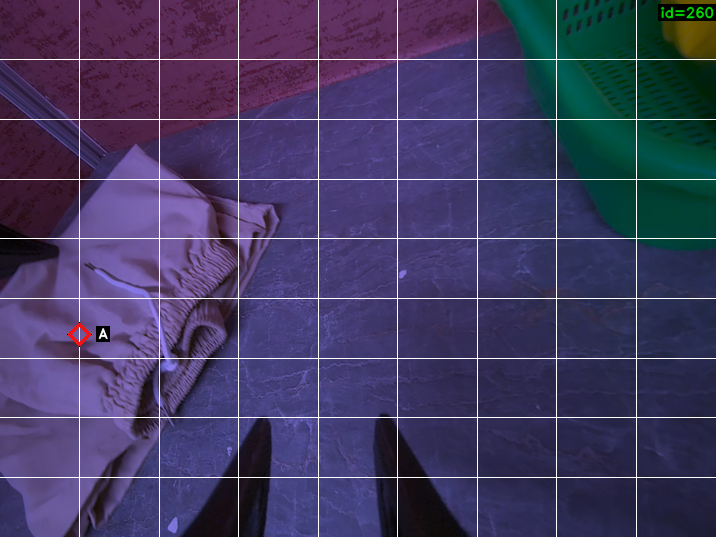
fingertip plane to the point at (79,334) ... 161 mm
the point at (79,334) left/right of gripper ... Left
